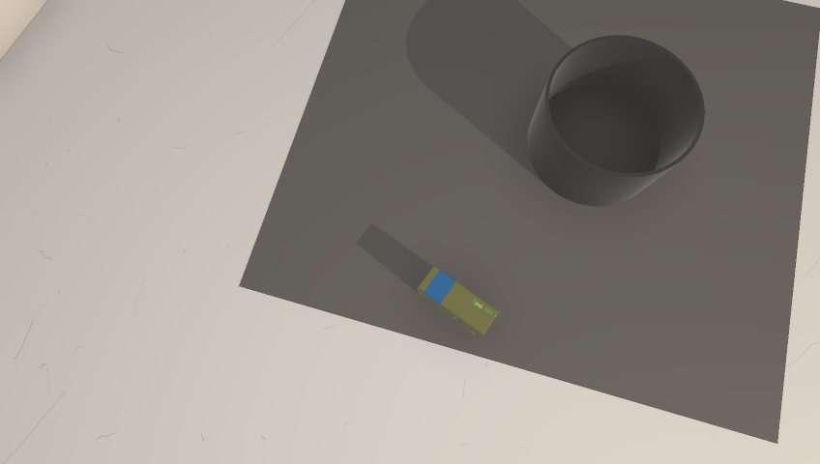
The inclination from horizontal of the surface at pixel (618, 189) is 89°.
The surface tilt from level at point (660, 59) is 90°.
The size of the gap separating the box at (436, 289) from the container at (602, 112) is 111mm.
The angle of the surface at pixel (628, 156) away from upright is 90°.
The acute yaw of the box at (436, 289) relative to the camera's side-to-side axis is 36°.
